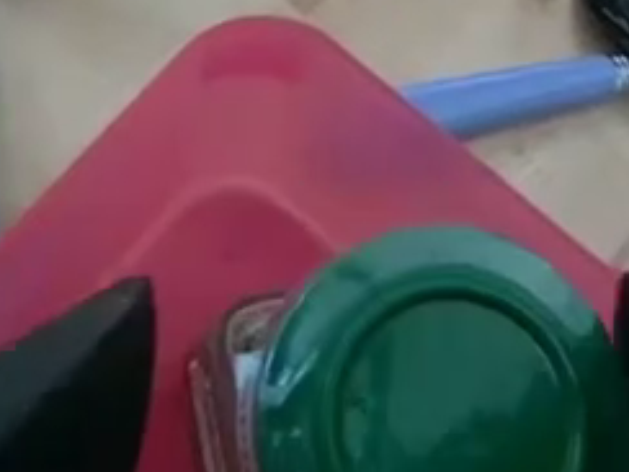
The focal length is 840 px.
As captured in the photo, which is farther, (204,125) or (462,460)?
(204,125)

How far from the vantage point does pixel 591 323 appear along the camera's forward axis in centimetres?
9.5

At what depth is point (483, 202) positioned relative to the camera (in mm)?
218

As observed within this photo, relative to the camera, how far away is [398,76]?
223 millimetres

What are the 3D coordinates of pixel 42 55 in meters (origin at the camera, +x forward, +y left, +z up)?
(0.203, 0.067, 0.045)

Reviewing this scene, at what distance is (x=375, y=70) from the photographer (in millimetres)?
222

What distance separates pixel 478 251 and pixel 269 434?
0.031 meters

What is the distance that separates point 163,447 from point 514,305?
117 mm

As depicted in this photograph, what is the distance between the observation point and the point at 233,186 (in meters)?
0.203

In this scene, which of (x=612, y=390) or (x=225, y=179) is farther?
(x=225, y=179)

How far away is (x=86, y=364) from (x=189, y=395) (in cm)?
10.7

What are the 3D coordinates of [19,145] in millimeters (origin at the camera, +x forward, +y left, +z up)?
(197, 70, 22)

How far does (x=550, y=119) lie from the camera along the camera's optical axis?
230mm

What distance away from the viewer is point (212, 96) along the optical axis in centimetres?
20.9

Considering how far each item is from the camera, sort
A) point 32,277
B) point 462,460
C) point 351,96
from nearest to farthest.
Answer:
1. point 462,460
2. point 32,277
3. point 351,96

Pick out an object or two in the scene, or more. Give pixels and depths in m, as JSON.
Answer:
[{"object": "pink tray", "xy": [148, 248], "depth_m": 0.196}, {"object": "green-lidded jar", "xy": [421, 421], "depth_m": 0.089}]

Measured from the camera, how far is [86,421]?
0.083m

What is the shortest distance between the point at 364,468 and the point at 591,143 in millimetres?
168
